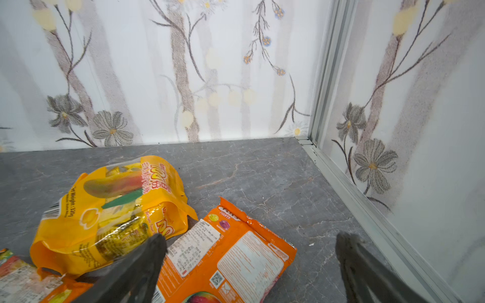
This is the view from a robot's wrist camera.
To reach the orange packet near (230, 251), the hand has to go left.
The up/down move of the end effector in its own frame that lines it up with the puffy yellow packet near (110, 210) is 81 mm down.
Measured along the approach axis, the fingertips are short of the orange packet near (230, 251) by 69 mm.
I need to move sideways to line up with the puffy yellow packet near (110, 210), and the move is 176 mm left.
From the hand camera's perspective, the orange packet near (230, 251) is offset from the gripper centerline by 112 mm down.
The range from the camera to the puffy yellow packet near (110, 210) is 220 mm.
